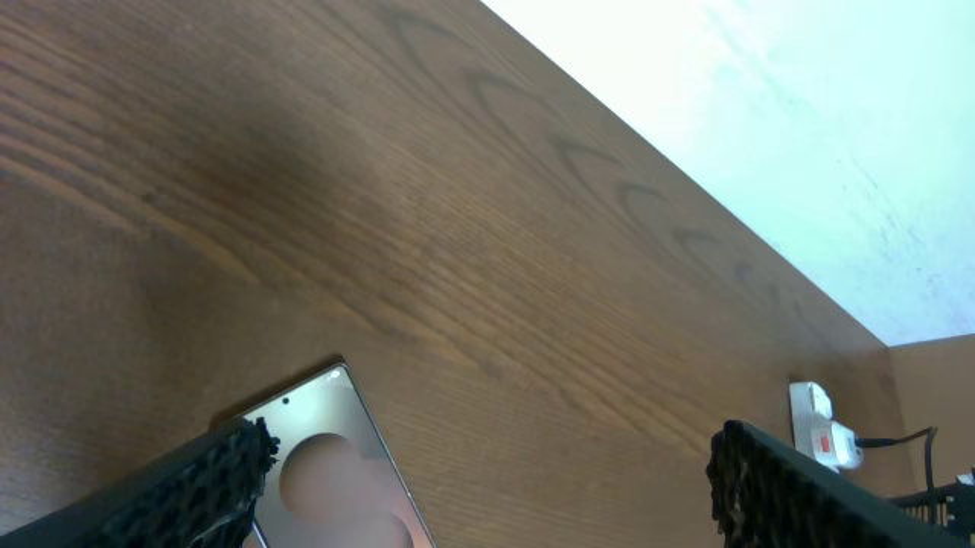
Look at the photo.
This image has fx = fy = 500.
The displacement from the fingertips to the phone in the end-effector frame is 8.3 cm to the left, 15.6 cm down and 11.4 cm forward.
